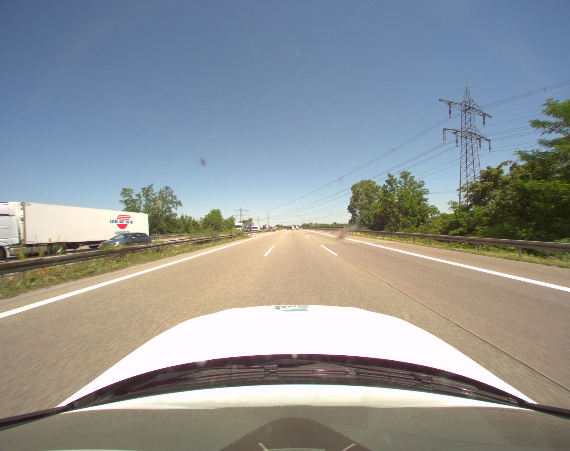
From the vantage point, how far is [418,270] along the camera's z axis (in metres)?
7.05

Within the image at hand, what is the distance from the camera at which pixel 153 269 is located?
26.5 ft

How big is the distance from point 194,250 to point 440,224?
23.0 meters

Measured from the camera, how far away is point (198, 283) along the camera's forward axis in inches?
229

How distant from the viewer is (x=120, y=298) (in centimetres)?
477

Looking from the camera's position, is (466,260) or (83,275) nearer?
(83,275)

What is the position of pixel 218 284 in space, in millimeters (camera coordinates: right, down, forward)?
(-1895, 1597, 5706)

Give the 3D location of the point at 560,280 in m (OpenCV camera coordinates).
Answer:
(6.97, 1.43, 5.48)

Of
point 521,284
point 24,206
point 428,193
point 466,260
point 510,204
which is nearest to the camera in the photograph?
point 521,284

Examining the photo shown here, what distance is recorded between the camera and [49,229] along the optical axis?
55.9ft

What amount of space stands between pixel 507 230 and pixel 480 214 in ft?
14.9

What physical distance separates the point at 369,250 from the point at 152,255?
468 inches

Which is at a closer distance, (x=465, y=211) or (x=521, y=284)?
(x=521, y=284)

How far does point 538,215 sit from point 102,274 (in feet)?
71.0

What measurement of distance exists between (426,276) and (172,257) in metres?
11.8

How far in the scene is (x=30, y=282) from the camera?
19.5ft

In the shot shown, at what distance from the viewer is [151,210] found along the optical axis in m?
48.8

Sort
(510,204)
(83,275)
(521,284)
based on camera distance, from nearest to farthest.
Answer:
(521,284) → (83,275) → (510,204)

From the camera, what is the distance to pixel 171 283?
597 cm

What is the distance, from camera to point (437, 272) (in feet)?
22.1

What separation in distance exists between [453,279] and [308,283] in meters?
4.00

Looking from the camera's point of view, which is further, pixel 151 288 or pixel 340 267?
pixel 340 267

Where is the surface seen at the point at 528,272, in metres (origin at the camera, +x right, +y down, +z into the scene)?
(7.28, 1.43, 6.48)
